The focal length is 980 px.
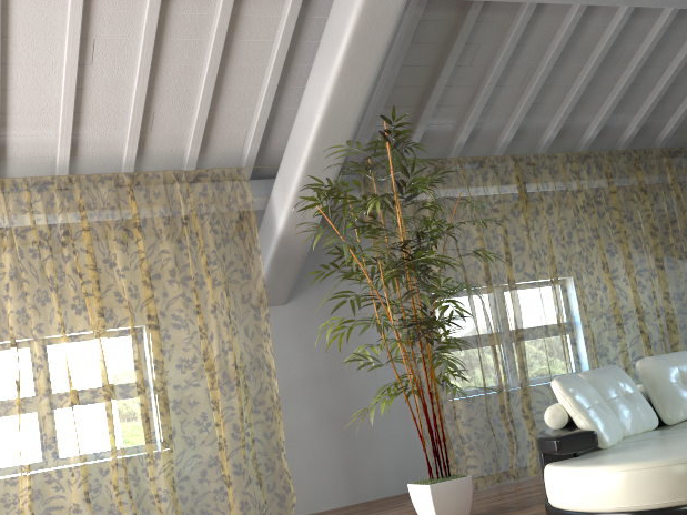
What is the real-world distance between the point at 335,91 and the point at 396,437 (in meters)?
3.24

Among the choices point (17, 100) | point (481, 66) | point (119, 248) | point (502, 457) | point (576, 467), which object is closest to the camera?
point (576, 467)

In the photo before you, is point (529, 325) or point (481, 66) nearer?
point (481, 66)

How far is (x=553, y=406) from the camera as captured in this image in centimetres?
506

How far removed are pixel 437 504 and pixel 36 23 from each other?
3608 mm

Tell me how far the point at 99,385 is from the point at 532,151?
7223mm

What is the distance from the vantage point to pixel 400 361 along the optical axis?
19.7ft

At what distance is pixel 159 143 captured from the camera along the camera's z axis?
6828mm

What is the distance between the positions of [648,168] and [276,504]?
6.66 metres

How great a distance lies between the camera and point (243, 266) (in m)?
13.0

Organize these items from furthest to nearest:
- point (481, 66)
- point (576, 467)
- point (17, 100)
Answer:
point (481, 66)
point (17, 100)
point (576, 467)

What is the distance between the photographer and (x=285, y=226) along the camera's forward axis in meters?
7.05

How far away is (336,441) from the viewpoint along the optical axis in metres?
7.87

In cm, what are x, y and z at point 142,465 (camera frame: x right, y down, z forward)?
(-253, 263, 1267)

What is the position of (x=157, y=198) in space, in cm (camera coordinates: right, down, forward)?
(-242, -77, 1308)

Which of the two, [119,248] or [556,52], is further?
[119,248]

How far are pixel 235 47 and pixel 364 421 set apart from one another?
3.26 meters

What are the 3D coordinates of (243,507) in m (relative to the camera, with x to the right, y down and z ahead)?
(-1.19, 3.01, 11.94)

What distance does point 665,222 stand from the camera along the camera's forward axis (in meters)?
13.4

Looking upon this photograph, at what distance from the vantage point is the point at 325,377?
794 centimetres

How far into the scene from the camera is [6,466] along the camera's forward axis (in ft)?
43.1

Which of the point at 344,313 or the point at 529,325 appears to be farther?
the point at 529,325

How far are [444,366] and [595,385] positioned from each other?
86 centimetres
